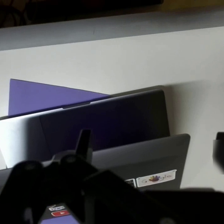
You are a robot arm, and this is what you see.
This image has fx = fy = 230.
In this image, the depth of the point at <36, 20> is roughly 1.04 meters.
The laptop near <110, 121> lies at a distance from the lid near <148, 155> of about 0.11 meters.
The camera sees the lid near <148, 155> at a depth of 0.32 meters.
